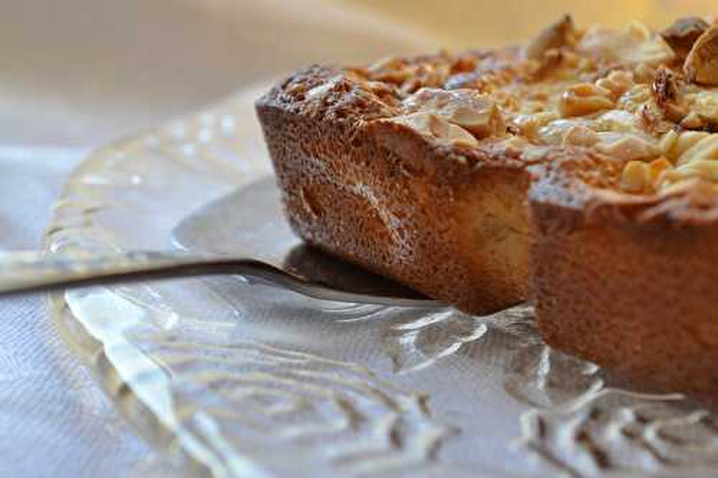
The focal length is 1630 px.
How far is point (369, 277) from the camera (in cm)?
42.3
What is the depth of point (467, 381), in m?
0.37
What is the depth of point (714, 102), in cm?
40.4
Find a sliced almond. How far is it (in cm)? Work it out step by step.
Location: (460, 109)
Edges: (407, 98), (504, 122)
Size in the image = sqrt((504 - 407)^2 + (122 - 98)^2) = 100 px
Actual size: about 2.5 cm
Distance = focal length * actual size / size in the image = 1630 * 2.5 / 100 = 40.8 cm
